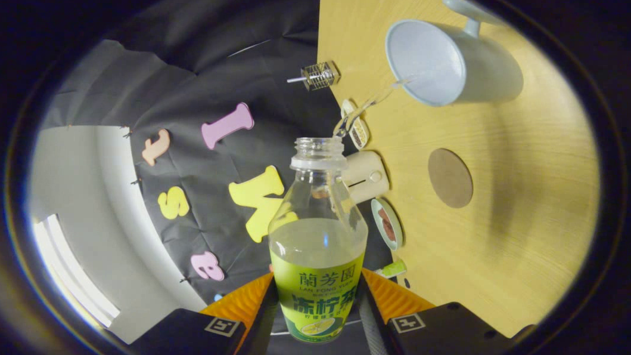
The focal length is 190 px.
In this image, the depth of the surface at x=263, y=132 is roughly 81 centimetres.
The round brown coaster at x=450, y=178 and the surface at x=397, y=321 sit about 31 centimetres from each other.
The distance between the lens and the round brown coaster at x=450, y=178 is 28 centimetres.
Ranking the uncapped juice bottle at x=317, y=254 and the surface at x=397, y=321 by depth, the farther comes out as the uncapped juice bottle at x=317, y=254.
Of the surface at x=197, y=227 and the surface at x=320, y=264, the more remote from the camera is the surface at x=197, y=227.
The distance between the lens and the surface at x=361, y=167 is 49 centimetres.
